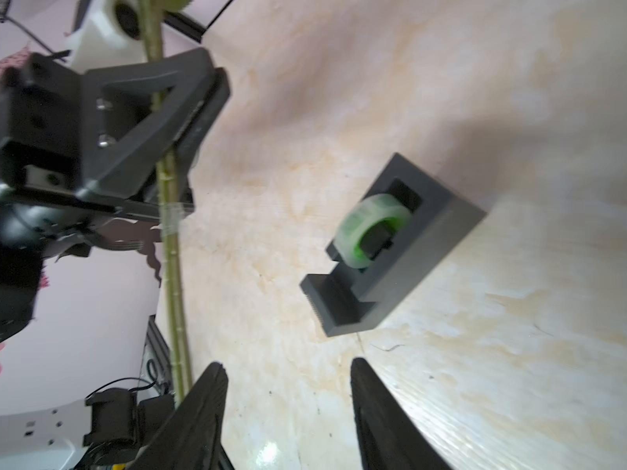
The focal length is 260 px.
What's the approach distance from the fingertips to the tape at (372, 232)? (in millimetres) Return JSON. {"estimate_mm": 75}
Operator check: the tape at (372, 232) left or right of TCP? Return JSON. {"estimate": "right"}
